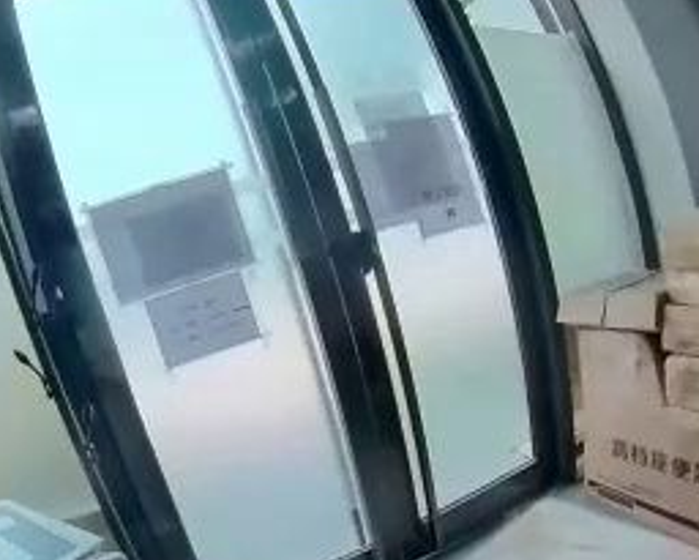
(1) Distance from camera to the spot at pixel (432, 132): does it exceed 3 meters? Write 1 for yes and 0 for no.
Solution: 0
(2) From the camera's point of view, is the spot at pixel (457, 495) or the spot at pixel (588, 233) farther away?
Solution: spot at pixel (588, 233)
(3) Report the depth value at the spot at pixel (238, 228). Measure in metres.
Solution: 1.21
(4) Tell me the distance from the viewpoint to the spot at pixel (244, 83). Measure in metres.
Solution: 1.24
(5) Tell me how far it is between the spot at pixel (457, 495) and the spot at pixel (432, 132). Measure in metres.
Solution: 1.32
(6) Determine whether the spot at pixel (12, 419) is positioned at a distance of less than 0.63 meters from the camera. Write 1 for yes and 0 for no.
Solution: 0
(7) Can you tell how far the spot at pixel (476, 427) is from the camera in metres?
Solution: 1.51
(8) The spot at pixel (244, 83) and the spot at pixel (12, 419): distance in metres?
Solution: 1.24
